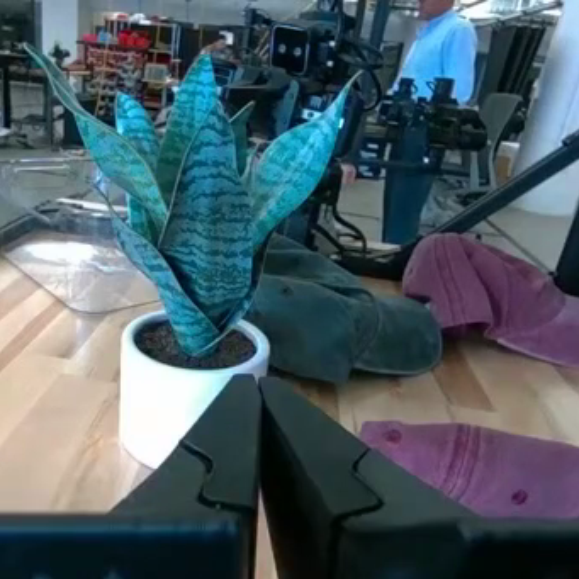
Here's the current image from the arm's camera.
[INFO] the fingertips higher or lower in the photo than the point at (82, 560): higher
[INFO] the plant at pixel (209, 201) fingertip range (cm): 20.7
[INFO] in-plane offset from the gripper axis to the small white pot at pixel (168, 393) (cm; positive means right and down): [-4.0, 10.9]
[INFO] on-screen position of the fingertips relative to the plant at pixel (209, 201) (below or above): below
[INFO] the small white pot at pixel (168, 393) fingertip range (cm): 23.6
